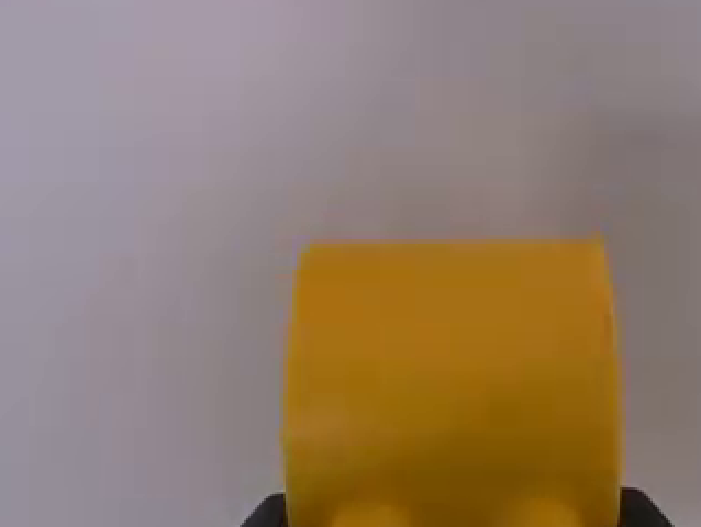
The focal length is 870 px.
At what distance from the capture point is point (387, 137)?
0.120 m

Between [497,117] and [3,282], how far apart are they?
0.077m

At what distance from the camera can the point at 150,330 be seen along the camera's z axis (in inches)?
5.29

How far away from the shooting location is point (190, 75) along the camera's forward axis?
12.0 cm

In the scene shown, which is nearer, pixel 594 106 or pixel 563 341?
pixel 563 341

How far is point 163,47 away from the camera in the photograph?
11.9cm

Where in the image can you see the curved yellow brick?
(451, 369)

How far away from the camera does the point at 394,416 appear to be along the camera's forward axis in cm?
7.9

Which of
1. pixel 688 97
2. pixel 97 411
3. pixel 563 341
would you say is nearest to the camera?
pixel 563 341

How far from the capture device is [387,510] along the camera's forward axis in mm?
80

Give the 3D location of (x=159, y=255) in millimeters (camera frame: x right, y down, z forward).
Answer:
(-28, -1, 130)

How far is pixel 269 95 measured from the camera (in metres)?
0.120

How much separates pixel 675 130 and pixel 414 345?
58 mm

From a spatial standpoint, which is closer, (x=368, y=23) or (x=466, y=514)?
(x=466, y=514)

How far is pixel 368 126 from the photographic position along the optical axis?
4.71 inches

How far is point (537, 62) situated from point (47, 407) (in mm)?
91

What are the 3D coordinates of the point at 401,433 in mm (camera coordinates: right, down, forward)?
(5, 15, 78)
